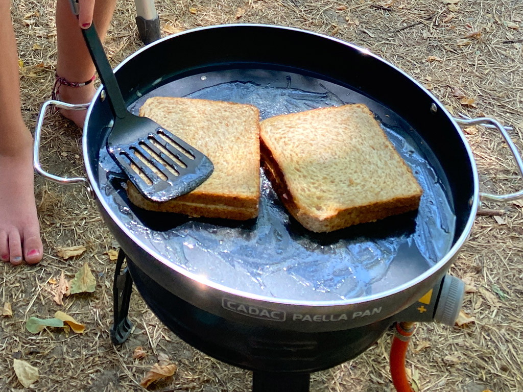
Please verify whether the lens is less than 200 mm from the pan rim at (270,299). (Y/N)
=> N
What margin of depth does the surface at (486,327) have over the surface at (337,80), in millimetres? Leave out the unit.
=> 139
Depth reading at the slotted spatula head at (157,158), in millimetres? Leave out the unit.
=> 676
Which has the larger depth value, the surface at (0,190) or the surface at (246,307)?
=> surface at (0,190)
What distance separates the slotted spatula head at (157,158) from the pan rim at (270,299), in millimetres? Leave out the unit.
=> 189
